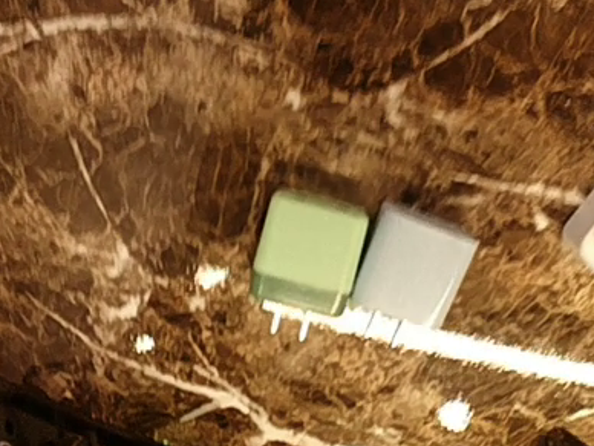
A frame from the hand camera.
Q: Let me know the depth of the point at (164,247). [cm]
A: 24.2 centimeters
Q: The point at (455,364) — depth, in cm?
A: 24.3 centimeters
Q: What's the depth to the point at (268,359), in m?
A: 0.250 meters
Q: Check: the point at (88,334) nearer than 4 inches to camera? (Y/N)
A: N
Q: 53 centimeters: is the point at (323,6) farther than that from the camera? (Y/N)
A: N
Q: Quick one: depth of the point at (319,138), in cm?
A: 22.5 centimeters
